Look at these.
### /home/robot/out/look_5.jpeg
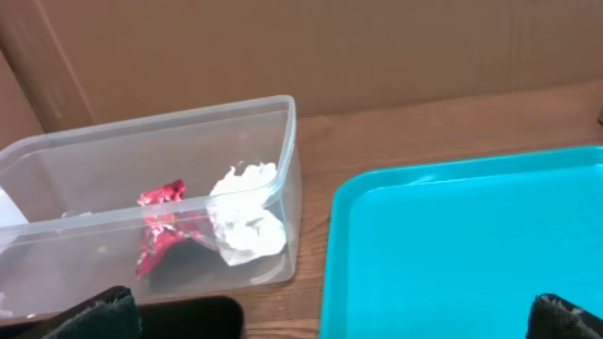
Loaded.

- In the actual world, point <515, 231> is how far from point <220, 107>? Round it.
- 31 centimeters
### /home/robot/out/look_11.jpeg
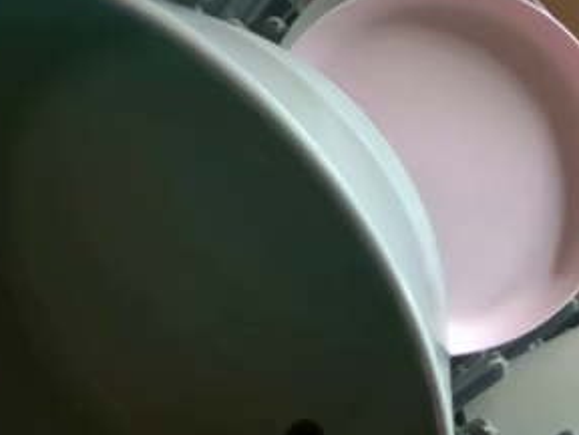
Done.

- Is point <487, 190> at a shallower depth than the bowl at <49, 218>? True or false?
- false
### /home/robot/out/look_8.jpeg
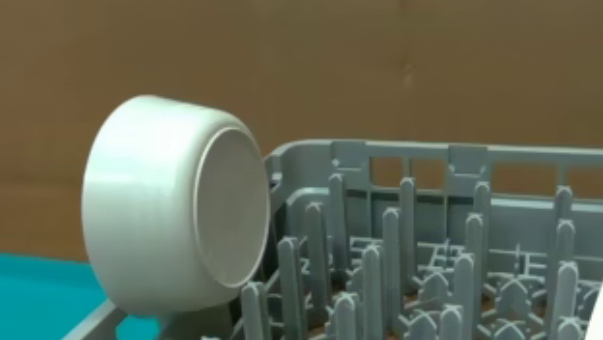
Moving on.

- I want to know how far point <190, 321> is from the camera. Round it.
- 36 centimeters
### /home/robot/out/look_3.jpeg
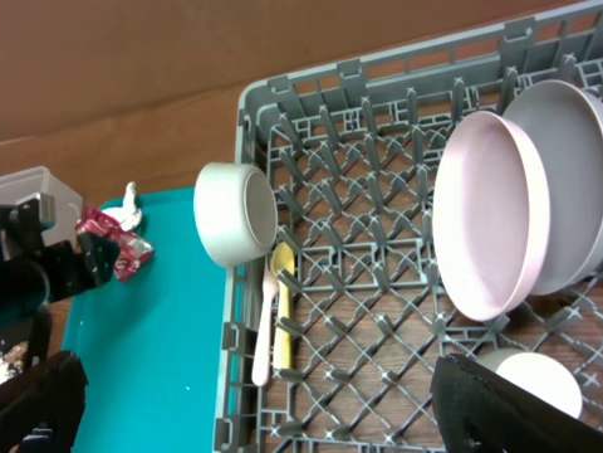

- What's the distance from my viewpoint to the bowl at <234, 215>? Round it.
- 39 centimeters
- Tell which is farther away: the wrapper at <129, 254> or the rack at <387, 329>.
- the wrapper
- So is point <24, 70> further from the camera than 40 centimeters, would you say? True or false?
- true
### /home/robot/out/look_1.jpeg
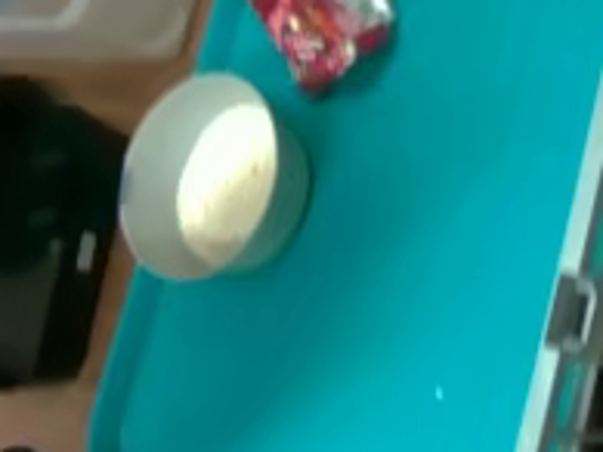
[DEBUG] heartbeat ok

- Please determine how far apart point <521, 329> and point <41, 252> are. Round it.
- 24 centimeters
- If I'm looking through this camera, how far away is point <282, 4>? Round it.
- 57 centimeters
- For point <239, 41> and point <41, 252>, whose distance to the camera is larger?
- point <239, 41>
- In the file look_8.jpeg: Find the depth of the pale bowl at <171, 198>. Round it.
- 28 centimeters
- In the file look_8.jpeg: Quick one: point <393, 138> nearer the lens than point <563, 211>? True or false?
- false
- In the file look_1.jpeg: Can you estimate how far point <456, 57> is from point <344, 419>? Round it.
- 21 centimeters
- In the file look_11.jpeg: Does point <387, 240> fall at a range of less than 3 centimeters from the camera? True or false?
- false
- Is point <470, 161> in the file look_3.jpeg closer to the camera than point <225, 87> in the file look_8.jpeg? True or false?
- true
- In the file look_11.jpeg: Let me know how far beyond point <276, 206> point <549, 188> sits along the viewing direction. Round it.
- 20 centimeters
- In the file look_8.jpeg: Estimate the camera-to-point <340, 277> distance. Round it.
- 49 centimeters
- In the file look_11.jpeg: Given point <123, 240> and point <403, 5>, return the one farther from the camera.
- point <403, 5>
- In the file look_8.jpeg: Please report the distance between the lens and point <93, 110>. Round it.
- 75 centimeters
